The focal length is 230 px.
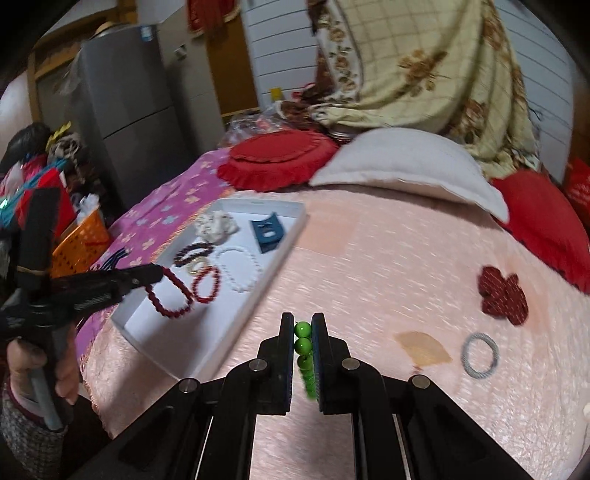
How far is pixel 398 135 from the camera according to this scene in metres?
0.424

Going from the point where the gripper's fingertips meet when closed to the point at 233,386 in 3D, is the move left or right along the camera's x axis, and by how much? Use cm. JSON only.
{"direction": "left", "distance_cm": 2.3}

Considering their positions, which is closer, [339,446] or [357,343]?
[339,446]

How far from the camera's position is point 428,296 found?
0.858 feet

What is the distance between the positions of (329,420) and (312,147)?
20.91 inches

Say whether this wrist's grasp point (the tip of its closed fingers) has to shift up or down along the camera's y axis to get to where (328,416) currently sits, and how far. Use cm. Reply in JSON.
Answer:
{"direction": "down", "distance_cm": 11.3}

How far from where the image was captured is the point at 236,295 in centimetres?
30.6

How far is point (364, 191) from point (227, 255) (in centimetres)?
31.1

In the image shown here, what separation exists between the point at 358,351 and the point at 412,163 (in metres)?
0.358

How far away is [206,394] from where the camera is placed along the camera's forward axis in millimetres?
66

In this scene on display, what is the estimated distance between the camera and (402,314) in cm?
25.2

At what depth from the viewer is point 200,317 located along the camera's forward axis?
287 mm

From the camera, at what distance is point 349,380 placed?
7.4cm

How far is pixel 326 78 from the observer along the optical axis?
0.747 meters

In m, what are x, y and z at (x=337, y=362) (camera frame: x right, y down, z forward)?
(0.016, 0.040, 0.083)

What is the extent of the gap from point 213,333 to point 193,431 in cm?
23.3

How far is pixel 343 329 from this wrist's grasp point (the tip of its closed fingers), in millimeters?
139

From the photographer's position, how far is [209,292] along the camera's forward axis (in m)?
0.314

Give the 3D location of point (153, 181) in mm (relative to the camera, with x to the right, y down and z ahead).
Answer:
(-932, -520, 1199)

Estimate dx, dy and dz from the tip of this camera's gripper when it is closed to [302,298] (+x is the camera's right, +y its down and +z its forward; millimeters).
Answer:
(6, 11, 161)

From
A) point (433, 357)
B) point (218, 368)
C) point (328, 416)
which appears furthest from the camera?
point (218, 368)

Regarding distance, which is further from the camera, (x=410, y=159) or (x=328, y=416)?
(x=410, y=159)

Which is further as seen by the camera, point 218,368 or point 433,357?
point 218,368

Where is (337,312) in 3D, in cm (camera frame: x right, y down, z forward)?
(5.0, 6.2, 26.8)

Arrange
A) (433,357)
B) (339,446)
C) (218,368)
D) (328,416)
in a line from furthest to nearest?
(218,368) > (433,357) > (328,416) > (339,446)

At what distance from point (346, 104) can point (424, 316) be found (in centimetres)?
89.5

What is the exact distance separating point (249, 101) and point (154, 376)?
56.49 inches
